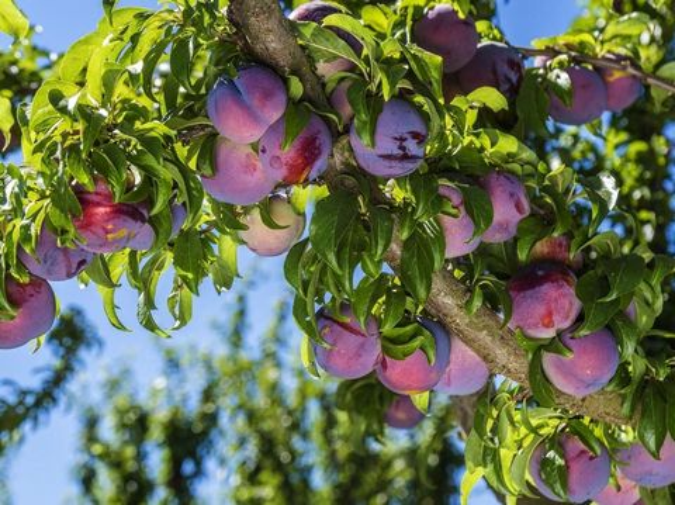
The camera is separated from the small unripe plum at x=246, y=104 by 99.3 cm.
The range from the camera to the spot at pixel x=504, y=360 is 115.6 cm.
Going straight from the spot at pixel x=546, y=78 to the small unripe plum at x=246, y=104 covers 38.9 cm.
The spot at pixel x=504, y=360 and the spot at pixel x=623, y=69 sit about 34.3 cm from each other.
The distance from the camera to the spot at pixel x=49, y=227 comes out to 103.0 cm.
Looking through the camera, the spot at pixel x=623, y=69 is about 137.5 cm away.
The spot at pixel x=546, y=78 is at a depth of 130.7 cm.
